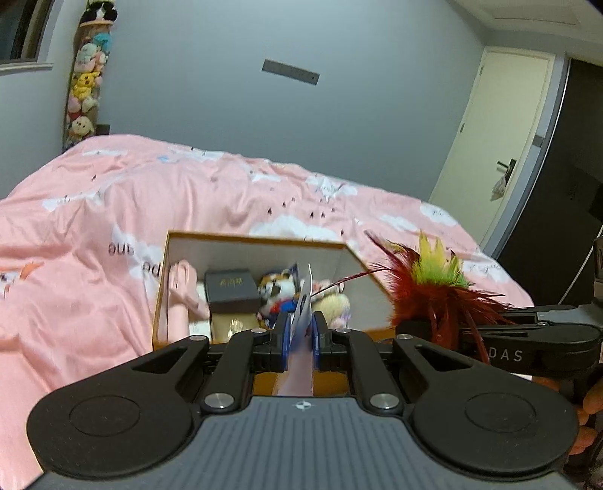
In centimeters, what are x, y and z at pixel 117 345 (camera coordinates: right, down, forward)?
(-22.4, 11.2, 27.2)

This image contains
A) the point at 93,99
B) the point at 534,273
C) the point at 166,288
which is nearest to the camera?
the point at 166,288

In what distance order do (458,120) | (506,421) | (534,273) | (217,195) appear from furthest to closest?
(458,120) > (534,273) > (217,195) > (506,421)

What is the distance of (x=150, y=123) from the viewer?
66.04 inches

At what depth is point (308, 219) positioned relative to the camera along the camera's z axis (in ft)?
2.14

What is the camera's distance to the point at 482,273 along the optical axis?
2.162 feet

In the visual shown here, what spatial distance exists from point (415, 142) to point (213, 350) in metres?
2.66

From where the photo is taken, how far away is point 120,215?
412mm

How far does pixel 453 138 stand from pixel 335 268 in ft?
8.54

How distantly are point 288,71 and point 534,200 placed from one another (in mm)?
2111

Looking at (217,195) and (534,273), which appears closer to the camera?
(217,195)

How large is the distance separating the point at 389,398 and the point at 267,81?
213.2 centimetres

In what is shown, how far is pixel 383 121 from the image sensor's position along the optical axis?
2123mm

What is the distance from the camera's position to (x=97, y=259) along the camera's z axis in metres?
0.36

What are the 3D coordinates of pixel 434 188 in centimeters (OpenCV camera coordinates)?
(134.9, -64.7, 260.6)

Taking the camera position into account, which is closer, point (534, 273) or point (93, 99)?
point (93, 99)

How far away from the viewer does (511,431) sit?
37 mm

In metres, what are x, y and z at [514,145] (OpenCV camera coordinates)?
(1.736, -0.872, 1.691)

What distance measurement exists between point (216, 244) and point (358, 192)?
838 millimetres

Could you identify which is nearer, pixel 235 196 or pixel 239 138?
pixel 235 196

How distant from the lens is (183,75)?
1.56 meters

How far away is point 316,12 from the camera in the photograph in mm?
1523

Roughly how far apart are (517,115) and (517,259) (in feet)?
3.98
